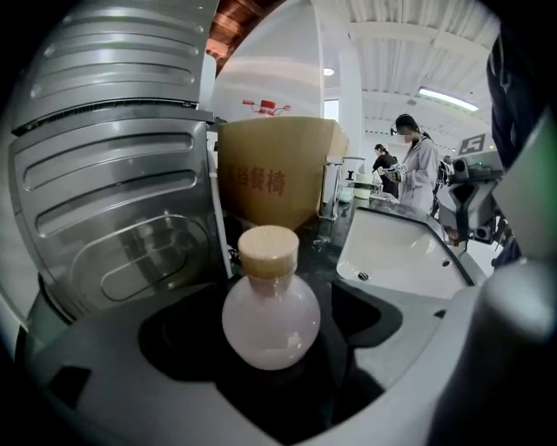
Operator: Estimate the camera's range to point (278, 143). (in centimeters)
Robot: 41.1 cm
